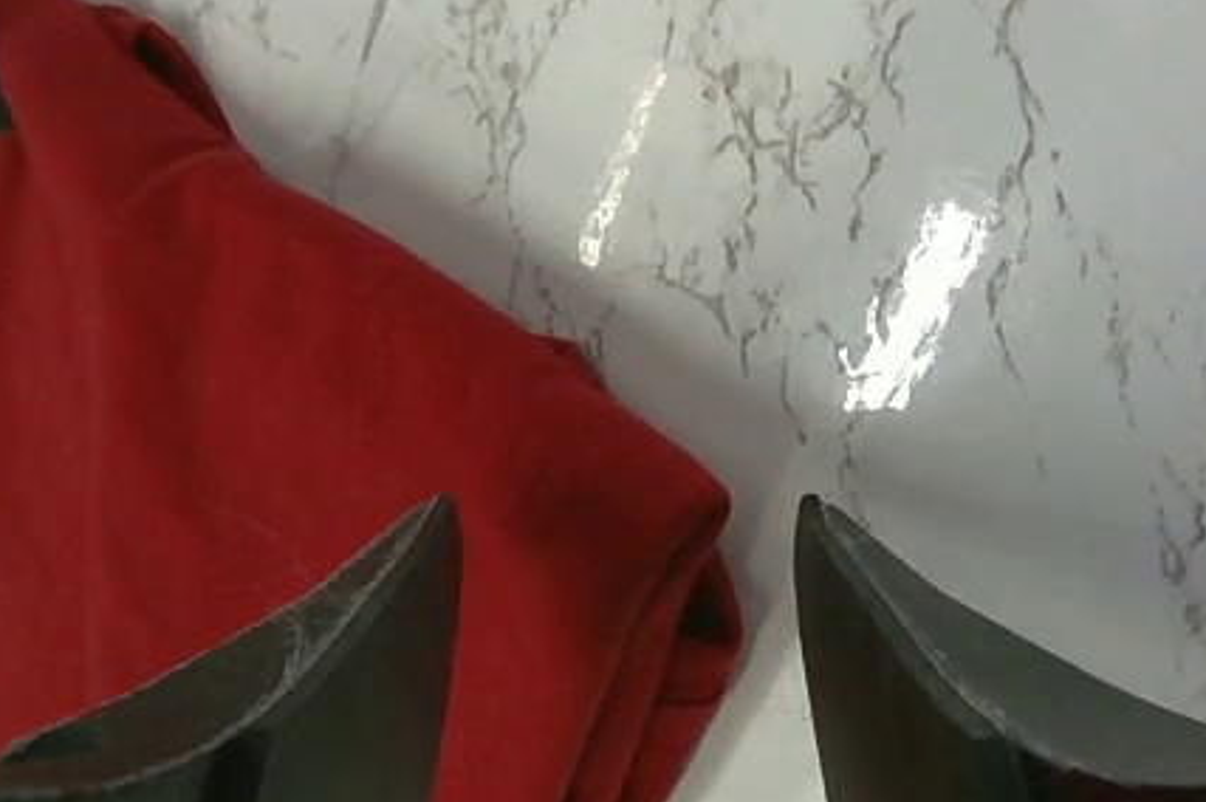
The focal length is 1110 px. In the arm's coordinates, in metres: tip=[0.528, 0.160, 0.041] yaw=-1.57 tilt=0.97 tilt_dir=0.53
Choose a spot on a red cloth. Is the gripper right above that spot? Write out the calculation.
Red cloth: pixel (187, 379)
Spot straight below the gripper: (632, 532)
Error right in the picture ≈ -0.104 m
Error up in the picture ≈ 0.017 m
Picture right, in the arm's axes = (cos(yaw), sin(yaw)) = (cos(-1.57), sin(-1.57)) = (0.001, -1.000)
Picture up, in the arm's axes = (-sin(yaw), cos(yaw)) = (1.000, 0.001)
Move = error right × picture right + error up × picture up = -0.104 × (0.001, -1.000) + 0.017 × (1.000, 0.001) = (0.017, 0.104) m
New position = tip + move = (0.528, 0.160) + (0.017, 0.104) = (0.545, 0.264) m
Length of the move = √(0.017² + 0.104²) = 0.105 m
Lined up (within 0.02 m)? 0.105 ≥ 0.02, so no
